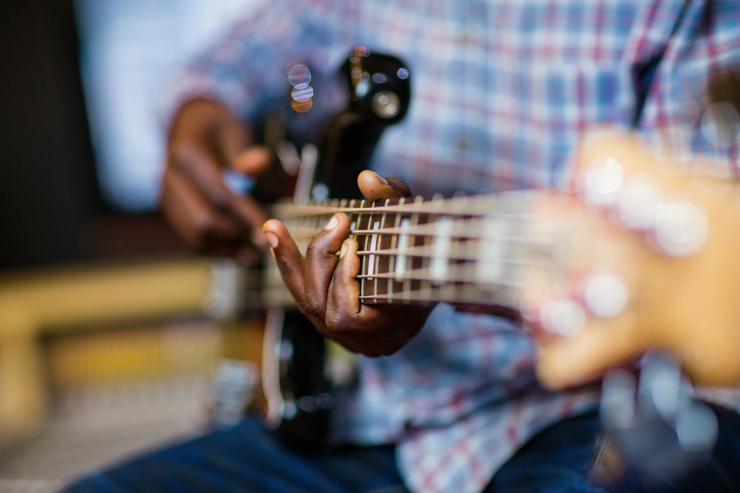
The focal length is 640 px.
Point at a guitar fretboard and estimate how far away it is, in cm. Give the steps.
Position in the image: (436, 246)
Endpoints: (269, 259), (571, 239)
Apparent size = √((571 − 269)² + (259 − 239)²) = 303 px
Actual size ≈ 16.7 cm
Depth = focal length × actual size ÷ apparent size = 640 × 16.7 ÷ 303 = 35.3 cm
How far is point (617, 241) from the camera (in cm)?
31.2
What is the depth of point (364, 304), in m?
0.373
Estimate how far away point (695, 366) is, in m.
0.304
